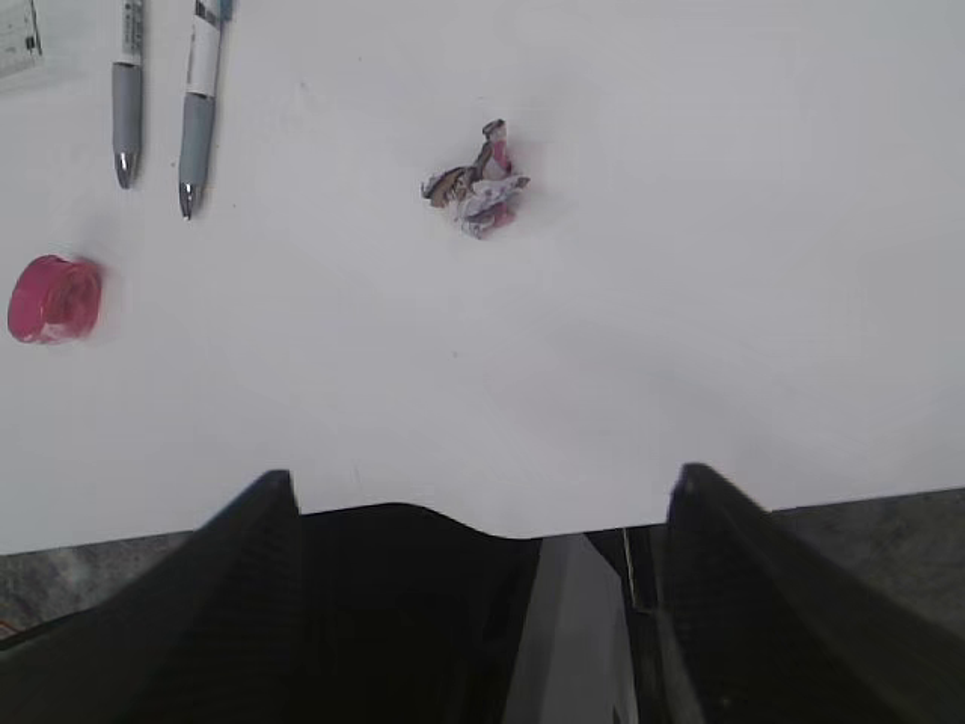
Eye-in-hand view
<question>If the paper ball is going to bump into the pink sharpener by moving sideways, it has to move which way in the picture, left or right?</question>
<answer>Left</answer>
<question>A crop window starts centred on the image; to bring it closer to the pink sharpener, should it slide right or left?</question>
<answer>Left</answer>
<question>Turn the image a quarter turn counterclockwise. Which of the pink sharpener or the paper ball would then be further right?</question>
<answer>The pink sharpener</answer>
